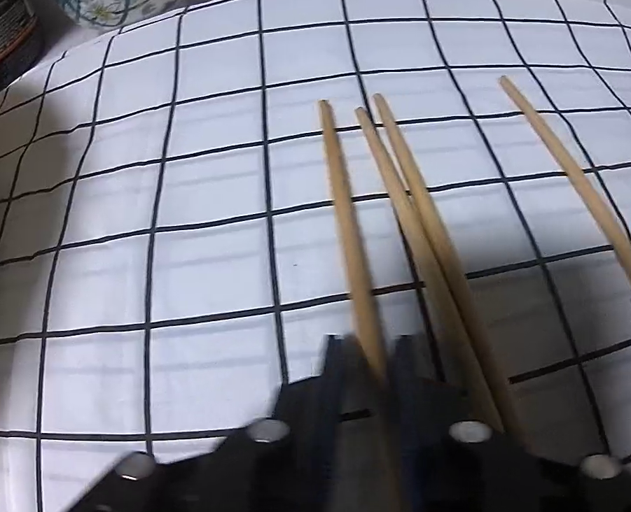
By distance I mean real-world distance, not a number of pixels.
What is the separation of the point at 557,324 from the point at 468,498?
0.084 m

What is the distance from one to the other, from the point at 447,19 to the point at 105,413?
25.1cm

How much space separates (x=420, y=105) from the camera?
184 mm

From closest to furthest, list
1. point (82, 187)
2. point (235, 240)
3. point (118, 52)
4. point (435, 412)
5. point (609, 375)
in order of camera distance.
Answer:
point (435, 412) → point (609, 375) → point (235, 240) → point (82, 187) → point (118, 52)

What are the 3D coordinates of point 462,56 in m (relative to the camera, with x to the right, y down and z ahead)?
(0.076, -0.106, 0.201)

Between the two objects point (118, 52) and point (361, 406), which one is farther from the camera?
point (118, 52)

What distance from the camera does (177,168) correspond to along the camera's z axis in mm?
177

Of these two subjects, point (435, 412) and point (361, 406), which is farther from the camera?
point (361, 406)

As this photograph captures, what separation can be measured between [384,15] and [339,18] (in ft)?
0.083

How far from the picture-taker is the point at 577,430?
0.354 ft

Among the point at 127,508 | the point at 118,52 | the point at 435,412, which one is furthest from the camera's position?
the point at 118,52

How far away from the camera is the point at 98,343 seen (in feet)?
0.456

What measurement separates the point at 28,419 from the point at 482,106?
0.233 m

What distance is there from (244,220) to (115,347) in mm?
67

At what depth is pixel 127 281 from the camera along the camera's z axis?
0.494 ft

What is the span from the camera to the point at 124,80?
8.13 inches

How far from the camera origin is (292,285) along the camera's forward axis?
0.145m

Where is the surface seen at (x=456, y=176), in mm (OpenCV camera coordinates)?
(56, -31, 162)

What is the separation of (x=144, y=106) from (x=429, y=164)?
14.6cm

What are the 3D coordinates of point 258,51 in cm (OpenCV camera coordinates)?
(-3.2, -10.7, 20.7)

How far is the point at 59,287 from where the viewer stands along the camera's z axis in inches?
5.97

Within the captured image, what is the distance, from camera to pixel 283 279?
0.146m

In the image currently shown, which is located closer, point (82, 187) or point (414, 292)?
point (414, 292)
